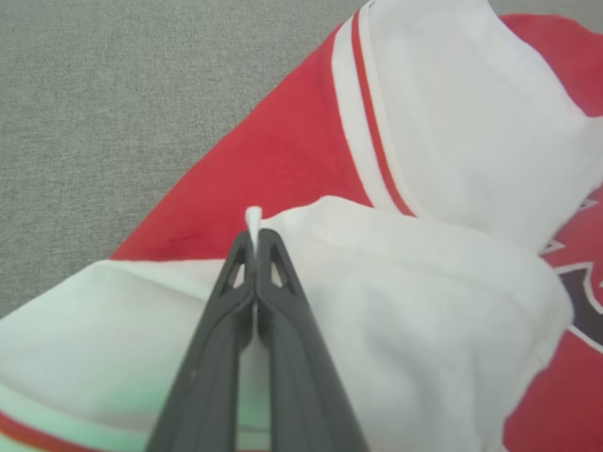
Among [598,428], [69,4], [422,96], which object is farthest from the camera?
[69,4]

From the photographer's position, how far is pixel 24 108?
147 millimetres

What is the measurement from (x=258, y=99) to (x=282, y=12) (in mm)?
78

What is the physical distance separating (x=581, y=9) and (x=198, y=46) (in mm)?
268

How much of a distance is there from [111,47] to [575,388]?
248mm

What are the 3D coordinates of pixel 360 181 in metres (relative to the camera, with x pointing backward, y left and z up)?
(-0.146, -0.023, 0.018)

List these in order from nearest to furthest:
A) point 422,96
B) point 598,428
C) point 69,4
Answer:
point 598,428, point 422,96, point 69,4

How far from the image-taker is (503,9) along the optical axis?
248 mm

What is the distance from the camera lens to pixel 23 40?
0.549 ft

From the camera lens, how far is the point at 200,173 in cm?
13.5

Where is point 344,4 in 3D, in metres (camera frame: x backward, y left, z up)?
(-0.223, -0.026, 0.136)

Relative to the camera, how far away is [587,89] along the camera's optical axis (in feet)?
0.58

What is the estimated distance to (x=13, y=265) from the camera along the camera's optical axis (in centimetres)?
11.5

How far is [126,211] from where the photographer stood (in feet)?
0.43

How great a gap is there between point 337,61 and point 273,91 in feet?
0.10

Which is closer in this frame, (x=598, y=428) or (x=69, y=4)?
(x=598, y=428)

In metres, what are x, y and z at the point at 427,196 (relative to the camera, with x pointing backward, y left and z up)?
(-0.144, -0.048, 0.011)

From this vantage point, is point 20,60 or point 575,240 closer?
point 575,240

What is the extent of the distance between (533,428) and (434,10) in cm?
17.1

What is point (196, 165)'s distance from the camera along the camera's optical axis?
141 mm

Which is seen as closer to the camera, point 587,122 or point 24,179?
point 24,179

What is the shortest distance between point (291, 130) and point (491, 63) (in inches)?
3.91

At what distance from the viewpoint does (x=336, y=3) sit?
0.22 meters
